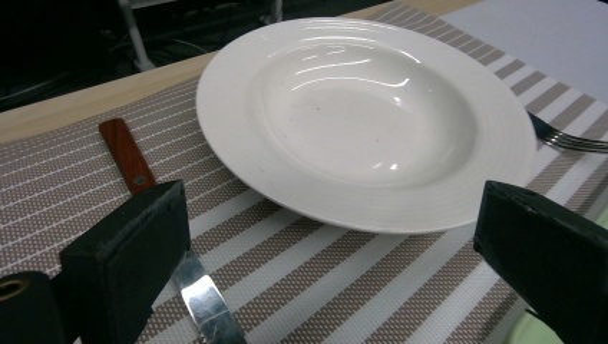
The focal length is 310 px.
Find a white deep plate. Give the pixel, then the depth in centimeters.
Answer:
[366,121], 22.5 centimeters

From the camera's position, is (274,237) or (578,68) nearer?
(274,237)

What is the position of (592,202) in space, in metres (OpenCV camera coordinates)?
(0.188, 0.020, 0.201)

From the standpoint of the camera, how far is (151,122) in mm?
218

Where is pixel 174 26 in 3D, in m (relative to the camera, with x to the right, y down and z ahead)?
(-0.696, -0.782, 1.657)

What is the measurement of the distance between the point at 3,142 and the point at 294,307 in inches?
9.42

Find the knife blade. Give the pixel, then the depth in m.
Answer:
(208, 304), 0.142 m

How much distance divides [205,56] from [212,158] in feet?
0.54

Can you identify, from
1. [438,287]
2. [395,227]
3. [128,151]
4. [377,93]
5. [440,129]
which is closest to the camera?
[395,227]

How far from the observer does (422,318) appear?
14.7 centimetres

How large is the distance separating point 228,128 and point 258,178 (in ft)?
0.14

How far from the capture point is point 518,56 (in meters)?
0.33

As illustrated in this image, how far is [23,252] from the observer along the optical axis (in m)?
0.15

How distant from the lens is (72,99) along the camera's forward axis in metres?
0.26

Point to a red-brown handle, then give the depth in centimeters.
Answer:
(124, 152), 18.8 centimeters

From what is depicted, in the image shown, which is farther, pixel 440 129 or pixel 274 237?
pixel 440 129

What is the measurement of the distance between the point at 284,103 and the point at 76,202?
0.14 meters

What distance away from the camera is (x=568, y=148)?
0.769 ft

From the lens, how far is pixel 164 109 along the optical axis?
230 millimetres

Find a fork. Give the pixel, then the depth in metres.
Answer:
(567,139), 0.241 metres

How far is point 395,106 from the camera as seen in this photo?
0.24 metres
